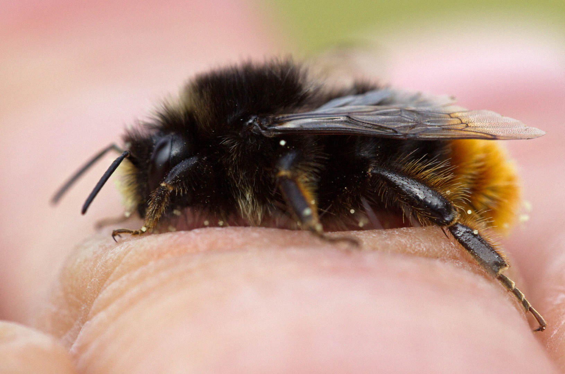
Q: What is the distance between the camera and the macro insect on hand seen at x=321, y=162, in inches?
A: 1.1 in, roughly.
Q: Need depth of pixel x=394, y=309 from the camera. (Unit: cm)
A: Approximately 2.1 cm.
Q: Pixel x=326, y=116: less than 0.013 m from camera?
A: no
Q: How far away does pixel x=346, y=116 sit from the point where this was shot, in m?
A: Roughly 0.027 m.
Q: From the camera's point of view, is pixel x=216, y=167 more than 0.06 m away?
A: no
